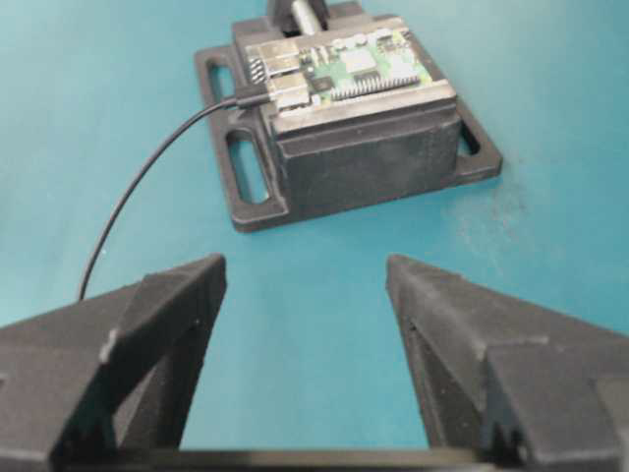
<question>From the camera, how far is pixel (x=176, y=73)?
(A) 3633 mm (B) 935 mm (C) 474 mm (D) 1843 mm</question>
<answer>C</answer>
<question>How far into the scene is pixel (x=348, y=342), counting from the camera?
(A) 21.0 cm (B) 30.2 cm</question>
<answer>B</answer>
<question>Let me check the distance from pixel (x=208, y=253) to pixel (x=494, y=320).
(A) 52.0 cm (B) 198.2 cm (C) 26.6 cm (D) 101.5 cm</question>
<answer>C</answer>
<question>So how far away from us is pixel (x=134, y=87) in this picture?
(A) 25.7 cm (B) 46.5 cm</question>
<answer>B</answer>
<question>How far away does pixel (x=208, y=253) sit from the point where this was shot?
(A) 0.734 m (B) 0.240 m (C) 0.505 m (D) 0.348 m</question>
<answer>D</answer>
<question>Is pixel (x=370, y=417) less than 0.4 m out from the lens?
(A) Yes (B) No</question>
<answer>A</answer>
